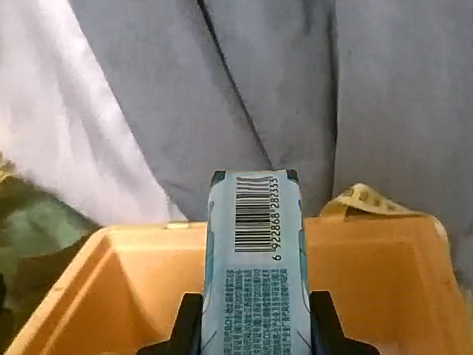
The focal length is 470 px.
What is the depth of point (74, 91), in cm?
43.6
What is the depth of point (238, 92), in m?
0.355
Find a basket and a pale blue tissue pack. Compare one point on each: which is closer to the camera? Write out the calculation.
Basket: at (400, 269), depth ~ 37.2 cm
Pale blue tissue pack: at (255, 304), depth ~ 10.2 cm
Depths: 10.2 < 37.2
Answer: pale blue tissue pack
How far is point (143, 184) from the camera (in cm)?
48.7
